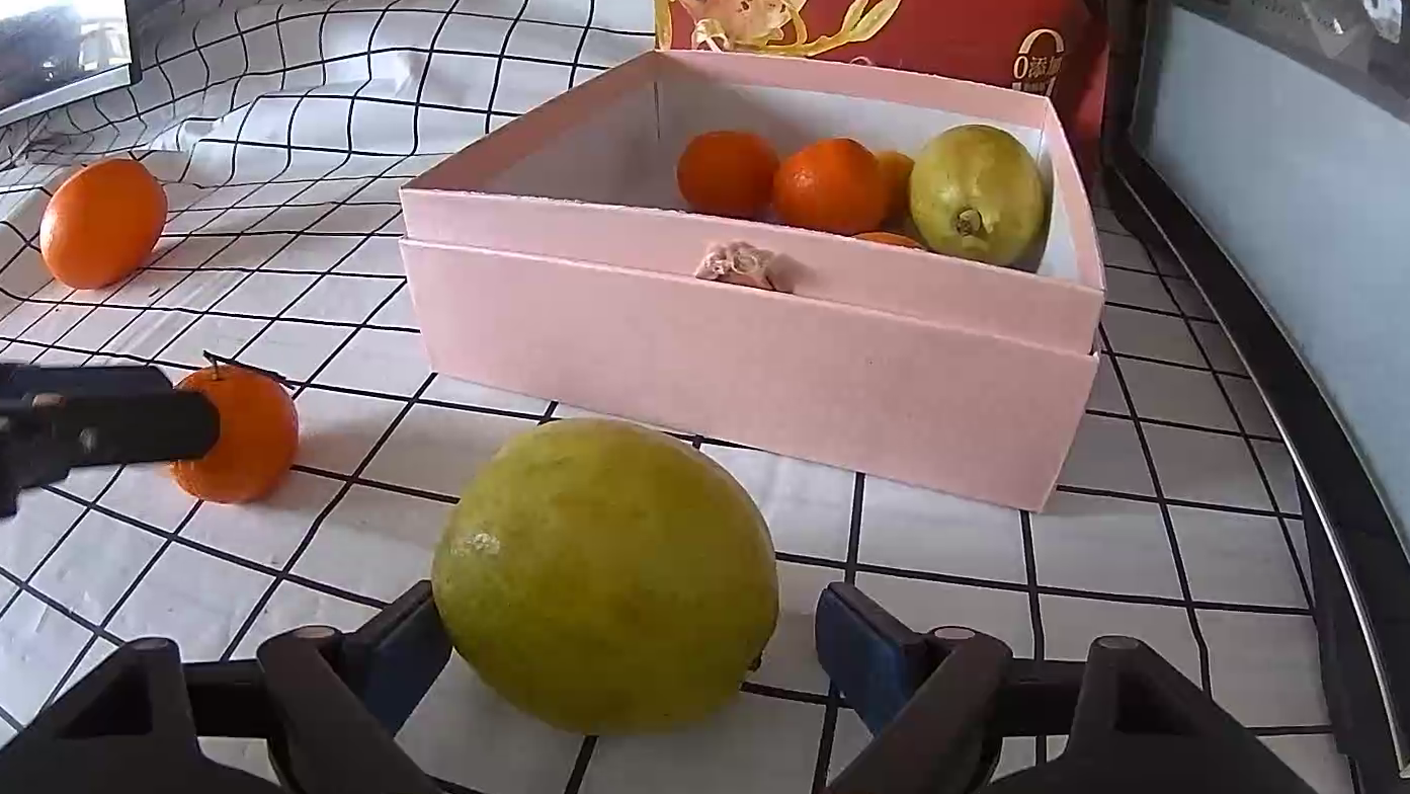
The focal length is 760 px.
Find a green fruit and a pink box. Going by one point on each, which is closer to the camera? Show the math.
Green fruit: at (603, 566), depth ~ 10.5 cm
Pink box: at (553, 251), depth ~ 20.3 cm
Comparison: 10.5 < 20.3
Closer to the camera: green fruit
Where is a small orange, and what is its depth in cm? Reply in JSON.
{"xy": [255, 448], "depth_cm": 19.4}
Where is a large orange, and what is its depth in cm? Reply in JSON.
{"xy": [108, 210], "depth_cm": 32.6}
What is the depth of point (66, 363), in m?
0.291
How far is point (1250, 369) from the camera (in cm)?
19.0
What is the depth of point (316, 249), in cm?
35.1
